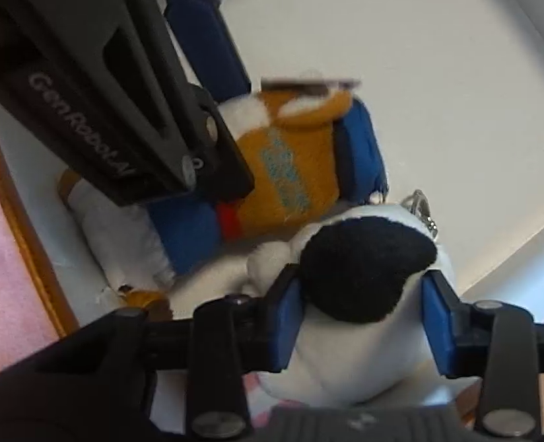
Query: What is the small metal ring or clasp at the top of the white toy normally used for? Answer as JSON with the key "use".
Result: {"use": "attaching the toy to keys or a bag"}
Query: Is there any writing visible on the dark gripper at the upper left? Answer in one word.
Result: Yes
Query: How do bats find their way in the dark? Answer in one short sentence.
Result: Many bats make high-pitched sounds and listen for the echoes.
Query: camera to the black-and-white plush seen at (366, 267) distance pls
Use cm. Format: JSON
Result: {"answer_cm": 13.5}
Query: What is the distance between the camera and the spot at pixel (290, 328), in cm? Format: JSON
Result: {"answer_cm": 11.4}
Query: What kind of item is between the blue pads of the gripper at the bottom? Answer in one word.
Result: Plush
